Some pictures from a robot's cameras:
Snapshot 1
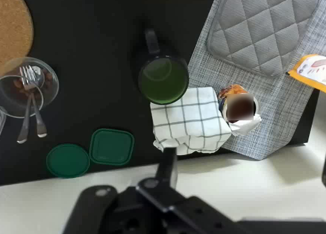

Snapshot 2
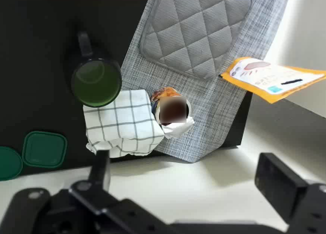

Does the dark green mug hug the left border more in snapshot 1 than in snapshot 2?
no

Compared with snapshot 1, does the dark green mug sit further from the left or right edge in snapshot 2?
right

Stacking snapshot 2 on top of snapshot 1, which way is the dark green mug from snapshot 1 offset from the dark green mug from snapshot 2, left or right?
right

